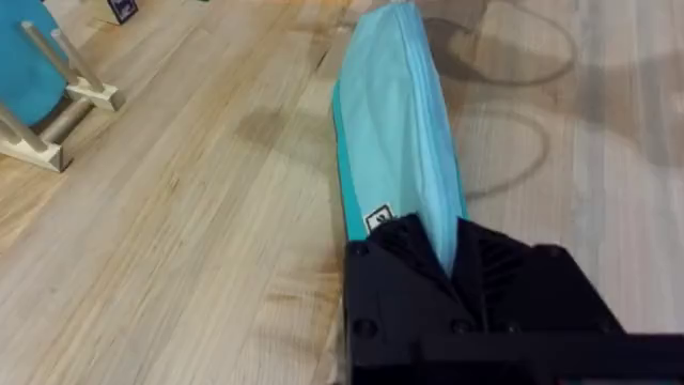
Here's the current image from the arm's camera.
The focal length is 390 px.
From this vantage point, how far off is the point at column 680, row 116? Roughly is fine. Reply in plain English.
The camera sees the point at column 680, row 116 at a depth of 0.33 m.
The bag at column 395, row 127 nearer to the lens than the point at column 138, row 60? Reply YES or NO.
YES
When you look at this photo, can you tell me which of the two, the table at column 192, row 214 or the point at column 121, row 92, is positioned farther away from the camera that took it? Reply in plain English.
In this photo, of the table at column 192, row 214 and the point at column 121, row 92, the more distant one is the point at column 121, row 92.
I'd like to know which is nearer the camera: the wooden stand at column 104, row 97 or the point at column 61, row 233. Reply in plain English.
Of the point at column 61, row 233 and the wooden stand at column 104, row 97, the one nearer the lens is the point at column 61, row 233.
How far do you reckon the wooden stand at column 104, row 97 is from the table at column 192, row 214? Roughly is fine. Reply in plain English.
Straight-line distance, the wooden stand at column 104, row 97 to the table at column 192, row 214: 0.14 m.
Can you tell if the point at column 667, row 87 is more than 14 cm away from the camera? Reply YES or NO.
YES
